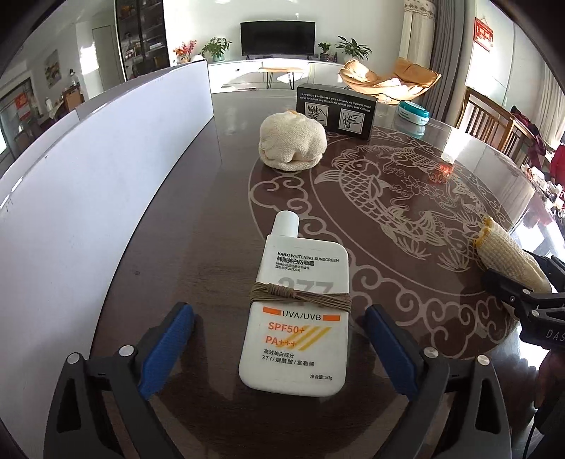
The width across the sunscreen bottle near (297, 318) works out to 4.9 centimeters.
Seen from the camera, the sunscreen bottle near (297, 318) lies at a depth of 9.9 centimeters.
